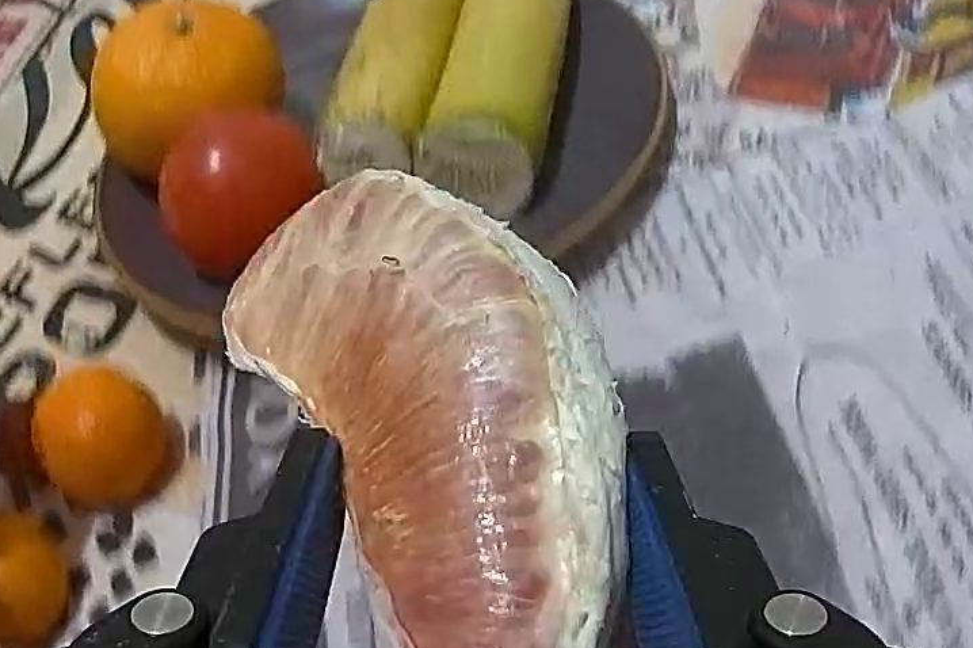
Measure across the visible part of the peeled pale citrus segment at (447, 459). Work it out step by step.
Physical size ≈ 3.9 cm
Edges: (349, 510), (611, 377)
Size in pixels = √((611 − 349)² + (510 − 377)²) = 294 px
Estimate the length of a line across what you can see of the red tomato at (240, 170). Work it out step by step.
Physical size ≈ 4.8 cm
Edges: (171, 239), (291, 121)
Size in pixels = √((291 − 171)² + (239 − 121)²) = 168 px
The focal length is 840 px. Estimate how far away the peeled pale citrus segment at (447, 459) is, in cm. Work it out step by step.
Distance = focal length × physical size / size in pixels = 840 × 3.9 / 294 = 11.1 cm
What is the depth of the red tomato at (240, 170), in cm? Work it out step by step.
Distance = focal length × physical size / size in pixels = 840 × 4.8 / 168 = 24.0 cm
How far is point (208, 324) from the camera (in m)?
0.217
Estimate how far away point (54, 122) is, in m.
0.346
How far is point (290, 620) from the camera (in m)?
0.081
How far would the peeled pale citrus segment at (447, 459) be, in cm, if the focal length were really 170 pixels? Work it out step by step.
Distance = focal length × physical size / size in pixels = 170 × 3.9 / 294 = 2.3 cm
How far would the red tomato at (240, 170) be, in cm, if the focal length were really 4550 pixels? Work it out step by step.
Distance = focal length × physical size / size in pixels = 4550 × 4.8 / 168 = 130.0 cm
